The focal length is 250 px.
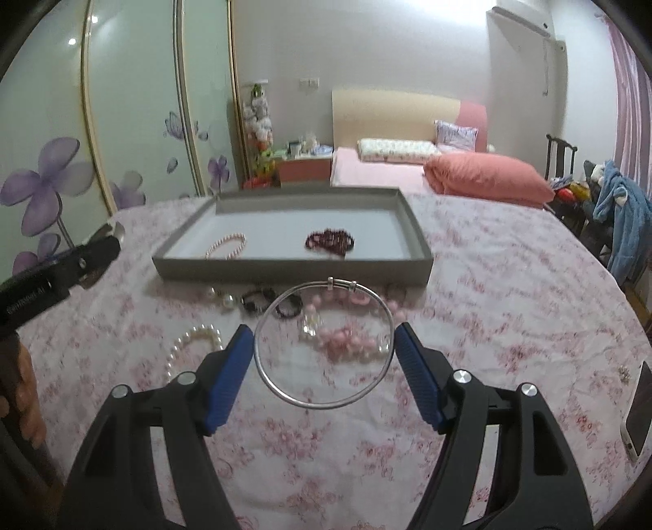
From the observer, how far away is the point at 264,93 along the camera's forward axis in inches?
70.05

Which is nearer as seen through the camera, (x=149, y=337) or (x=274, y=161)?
(x=149, y=337)

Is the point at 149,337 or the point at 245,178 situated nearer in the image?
the point at 149,337

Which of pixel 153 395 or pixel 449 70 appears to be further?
pixel 449 70

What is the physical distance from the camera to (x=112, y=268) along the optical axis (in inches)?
12.16

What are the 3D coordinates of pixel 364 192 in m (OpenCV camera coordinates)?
(0.065, -0.123, 0.401)

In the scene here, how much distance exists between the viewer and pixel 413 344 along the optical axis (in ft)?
0.314

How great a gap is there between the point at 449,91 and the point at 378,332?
8.139ft

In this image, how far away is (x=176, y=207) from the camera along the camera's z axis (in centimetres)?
48.8

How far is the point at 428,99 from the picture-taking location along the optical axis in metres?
1.723

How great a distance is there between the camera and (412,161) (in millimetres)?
1677

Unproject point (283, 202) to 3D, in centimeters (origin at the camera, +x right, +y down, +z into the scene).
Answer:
(-7.2, -10.8, 41.5)

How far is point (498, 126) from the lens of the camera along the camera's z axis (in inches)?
69.66

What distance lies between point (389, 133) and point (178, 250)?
2144mm

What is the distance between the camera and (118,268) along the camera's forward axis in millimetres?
309

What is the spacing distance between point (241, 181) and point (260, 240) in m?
2.169

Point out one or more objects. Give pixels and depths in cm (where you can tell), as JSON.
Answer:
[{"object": "thin silver bangle", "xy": [322, 407]}, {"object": "pink bead necklace", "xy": [346, 341]}, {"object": "tray", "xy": [285, 271], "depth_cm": 25.0}, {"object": "phone", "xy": [638, 412]}, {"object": "small trinket", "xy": [624, 371]}]

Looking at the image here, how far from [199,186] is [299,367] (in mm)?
1740
